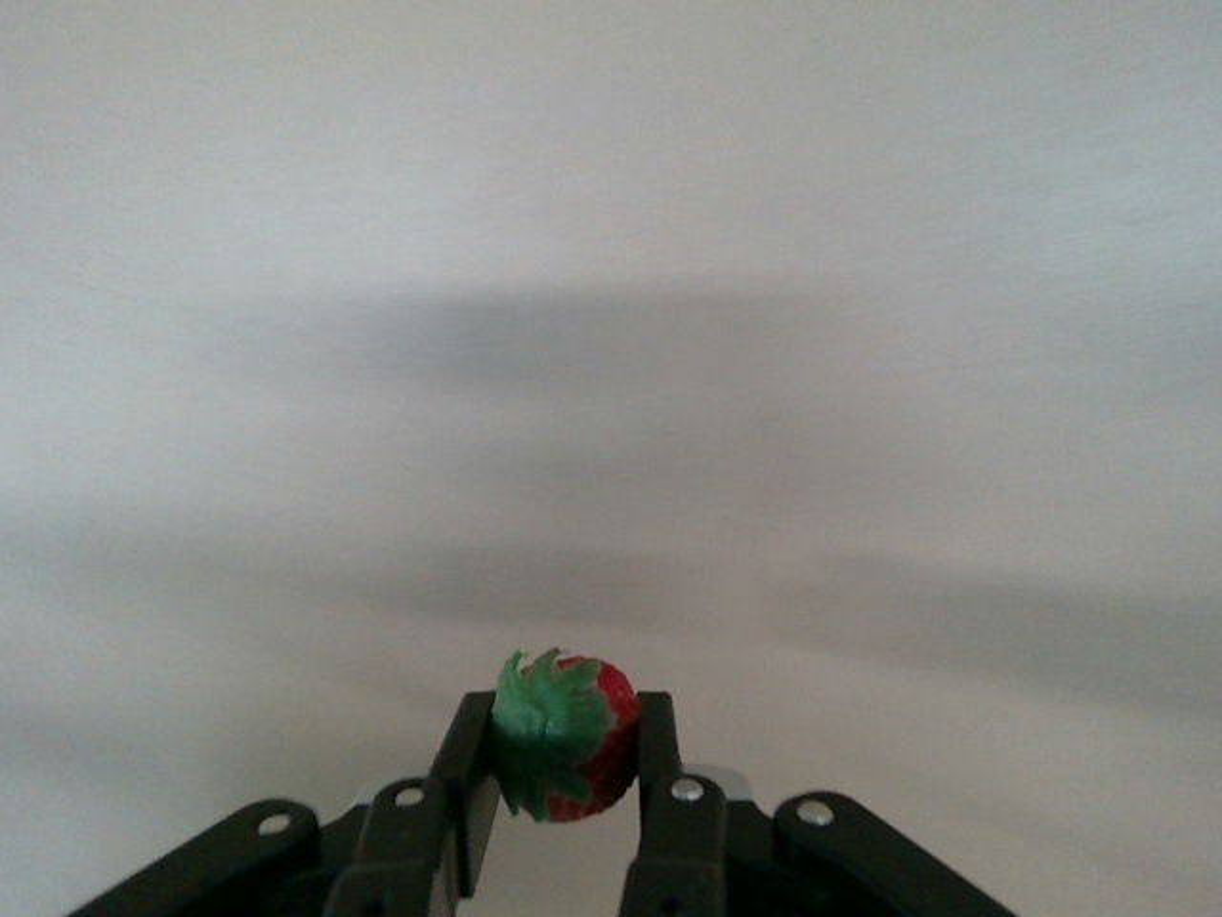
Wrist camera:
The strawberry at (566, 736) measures three centimetres across.
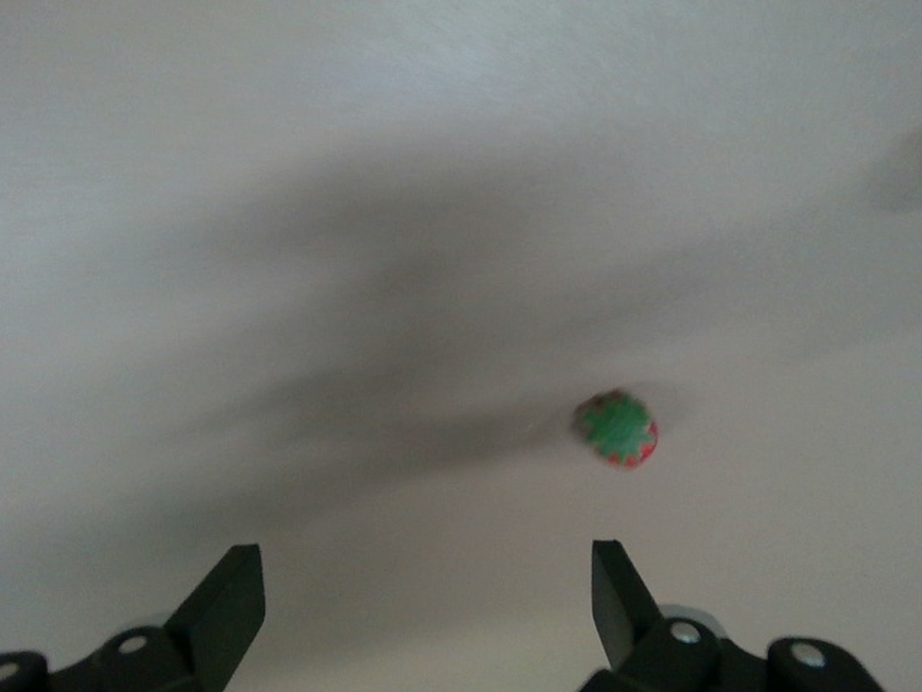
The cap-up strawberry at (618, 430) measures four centimetres across.
